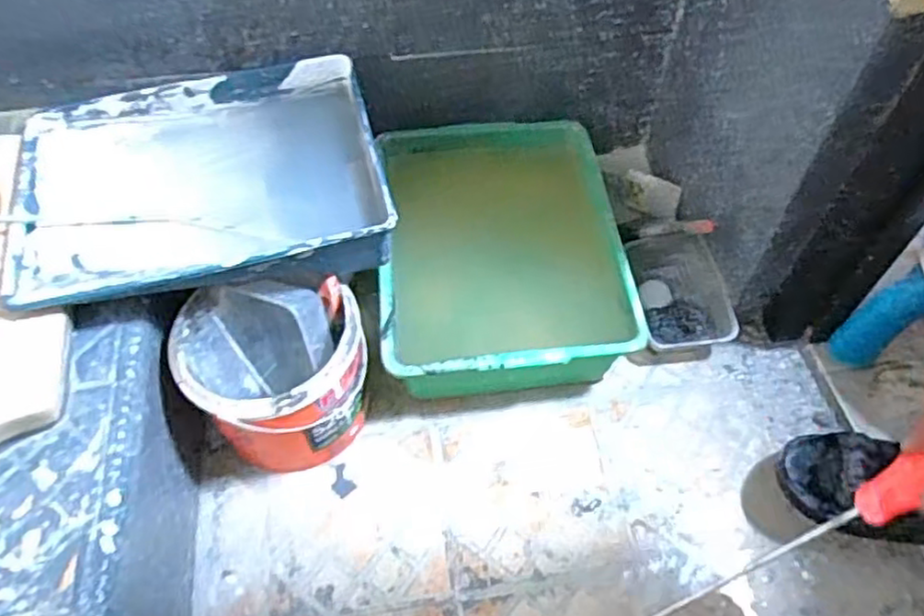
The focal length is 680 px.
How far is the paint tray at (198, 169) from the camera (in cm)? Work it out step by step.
Edges: (1, 221), (384, 173)
Actual span: about 41.8 cm
Span in the image = sqrt((384 - 1)^2 + (221 - 173)^2) = 386 px
Distance from the camera = focal length * actual span / span in the image = 680 * 41.8 / 386 = 73.6 cm
